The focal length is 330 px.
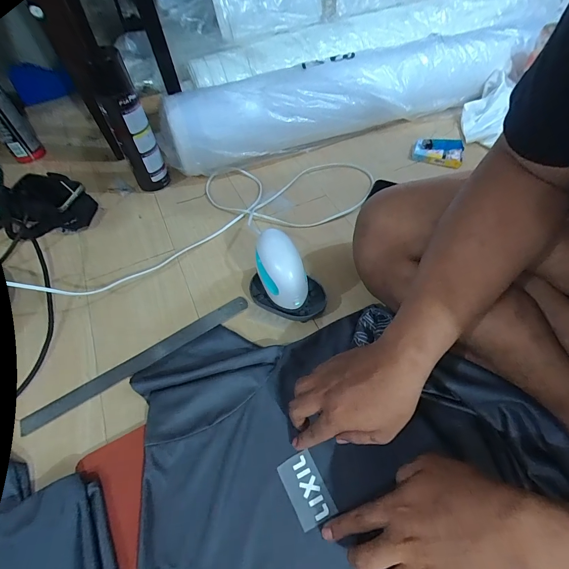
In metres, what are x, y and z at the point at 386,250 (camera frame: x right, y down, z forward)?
(0.122, -0.040, 0.391)

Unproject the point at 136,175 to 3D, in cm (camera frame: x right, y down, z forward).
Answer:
(-28.6, -21.1, 62.9)

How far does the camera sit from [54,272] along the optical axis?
1.824 feet

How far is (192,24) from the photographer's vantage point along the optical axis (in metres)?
0.695

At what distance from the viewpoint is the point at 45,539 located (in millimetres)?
328

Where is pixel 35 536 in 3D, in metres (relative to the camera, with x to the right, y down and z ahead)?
(-0.252, 0.255, 0.329)

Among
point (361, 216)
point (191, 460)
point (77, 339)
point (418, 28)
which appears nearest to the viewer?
point (191, 460)

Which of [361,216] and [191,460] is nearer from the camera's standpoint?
[191,460]

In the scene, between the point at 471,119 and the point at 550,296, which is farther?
the point at 471,119

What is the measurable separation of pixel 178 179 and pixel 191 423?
492 millimetres

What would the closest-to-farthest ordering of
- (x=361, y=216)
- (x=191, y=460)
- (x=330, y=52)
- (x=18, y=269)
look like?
1. (x=191, y=460)
2. (x=361, y=216)
3. (x=18, y=269)
4. (x=330, y=52)

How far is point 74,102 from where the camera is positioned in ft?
2.876

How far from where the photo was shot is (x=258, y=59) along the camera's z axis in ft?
2.314

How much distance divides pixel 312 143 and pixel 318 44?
0.743 feet

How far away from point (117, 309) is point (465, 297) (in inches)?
18.67

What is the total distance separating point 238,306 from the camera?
0.493 m

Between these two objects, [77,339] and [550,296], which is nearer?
[550,296]

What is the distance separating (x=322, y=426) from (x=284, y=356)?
120mm

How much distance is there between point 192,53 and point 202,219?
37.5 cm

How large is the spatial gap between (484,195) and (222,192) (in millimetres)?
469

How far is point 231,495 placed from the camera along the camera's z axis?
34.6 cm

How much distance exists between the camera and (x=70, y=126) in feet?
2.786

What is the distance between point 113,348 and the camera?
0.470 m
